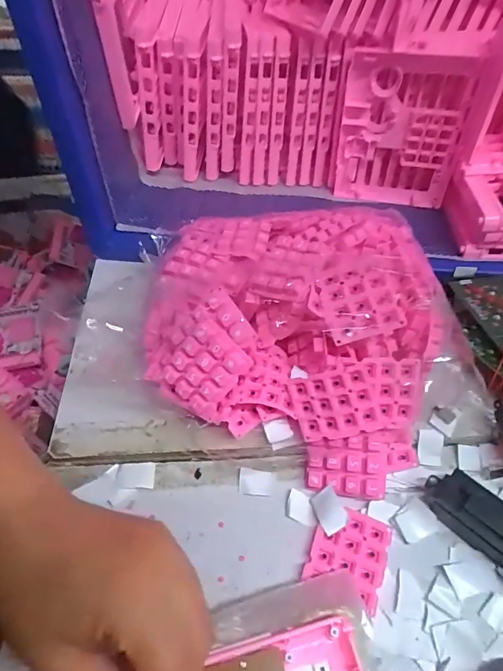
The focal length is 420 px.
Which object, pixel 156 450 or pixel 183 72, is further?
pixel 183 72

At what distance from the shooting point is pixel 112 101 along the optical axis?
1.429 feet

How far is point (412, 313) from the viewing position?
31.6 cm

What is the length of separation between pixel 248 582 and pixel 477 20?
552 mm

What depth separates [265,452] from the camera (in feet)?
1.130

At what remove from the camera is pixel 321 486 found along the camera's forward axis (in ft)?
1.052

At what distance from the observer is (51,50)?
332 millimetres

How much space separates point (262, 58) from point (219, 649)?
51.0 centimetres

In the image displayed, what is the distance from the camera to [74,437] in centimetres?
33.4

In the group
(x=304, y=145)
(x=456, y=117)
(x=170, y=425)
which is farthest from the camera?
(x=304, y=145)

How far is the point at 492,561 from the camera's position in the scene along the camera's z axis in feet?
0.976

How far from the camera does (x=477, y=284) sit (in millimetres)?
414

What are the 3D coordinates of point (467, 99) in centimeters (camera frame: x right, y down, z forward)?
(22.7, -24.9, 44.4)

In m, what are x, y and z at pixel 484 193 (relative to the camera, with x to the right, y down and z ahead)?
(0.259, -0.158, 0.469)

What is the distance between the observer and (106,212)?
0.454 m

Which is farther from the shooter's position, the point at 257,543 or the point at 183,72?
the point at 183,72

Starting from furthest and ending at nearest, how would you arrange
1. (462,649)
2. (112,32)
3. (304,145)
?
(304,145)
(112,32)
(462,649)

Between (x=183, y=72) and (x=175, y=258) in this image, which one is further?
(x=183, y=72)

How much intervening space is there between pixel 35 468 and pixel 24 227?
3.398 ft

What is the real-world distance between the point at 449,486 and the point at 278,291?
190mm

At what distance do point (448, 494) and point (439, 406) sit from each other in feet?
0.261

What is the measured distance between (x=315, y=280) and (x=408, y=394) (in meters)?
0.108

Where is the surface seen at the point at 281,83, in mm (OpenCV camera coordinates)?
(33, -277, 463)
